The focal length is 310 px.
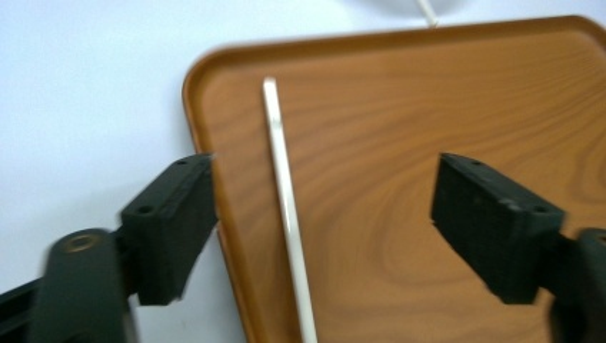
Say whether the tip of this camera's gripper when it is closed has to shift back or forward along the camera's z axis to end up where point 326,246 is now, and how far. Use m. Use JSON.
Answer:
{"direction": "forward", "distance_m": 0.035}

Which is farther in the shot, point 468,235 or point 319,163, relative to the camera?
point 319,163

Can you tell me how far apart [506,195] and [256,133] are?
0.386 ft

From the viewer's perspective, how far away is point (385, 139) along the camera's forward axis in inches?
7.09

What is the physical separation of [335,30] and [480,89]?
11.2 cm

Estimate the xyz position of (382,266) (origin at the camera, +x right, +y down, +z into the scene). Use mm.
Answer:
(39, 47, 151)

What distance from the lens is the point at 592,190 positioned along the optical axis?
20.9 cm

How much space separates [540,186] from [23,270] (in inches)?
10.72

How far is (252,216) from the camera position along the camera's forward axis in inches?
5.66

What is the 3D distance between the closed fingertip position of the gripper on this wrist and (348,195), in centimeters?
5.0

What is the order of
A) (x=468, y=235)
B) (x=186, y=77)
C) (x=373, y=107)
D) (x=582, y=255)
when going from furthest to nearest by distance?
1. (x=373, y=107)
2. (x=186, y=77)
3. (x=468, y=235)
4. (x=582, y=255)

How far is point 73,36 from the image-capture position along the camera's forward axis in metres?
0.155

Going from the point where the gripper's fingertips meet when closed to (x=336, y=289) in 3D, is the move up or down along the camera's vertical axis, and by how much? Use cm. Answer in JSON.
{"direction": "down", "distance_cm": 4.8}

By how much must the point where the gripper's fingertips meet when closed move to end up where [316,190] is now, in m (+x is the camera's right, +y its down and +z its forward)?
(-0.003, 0.003, 0.045)

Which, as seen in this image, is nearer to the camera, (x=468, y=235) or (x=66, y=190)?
(x=468, y=235)

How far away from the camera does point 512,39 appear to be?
10.04 inches

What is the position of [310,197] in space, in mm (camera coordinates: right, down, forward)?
(5, 14, 155)

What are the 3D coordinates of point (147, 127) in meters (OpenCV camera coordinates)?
(-0.075, -0.021, 0.150)

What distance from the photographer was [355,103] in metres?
0.185

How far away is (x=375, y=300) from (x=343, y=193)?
0.174 feet

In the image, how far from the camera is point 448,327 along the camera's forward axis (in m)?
0.148

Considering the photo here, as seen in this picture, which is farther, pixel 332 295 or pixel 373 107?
pixel 373 107

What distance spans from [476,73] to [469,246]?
0.615 ft

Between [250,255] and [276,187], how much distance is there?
0.035 m

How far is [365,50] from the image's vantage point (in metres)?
0.202

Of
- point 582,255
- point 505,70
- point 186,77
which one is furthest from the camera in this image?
point 505,70

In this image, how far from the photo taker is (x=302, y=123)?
0.558ft
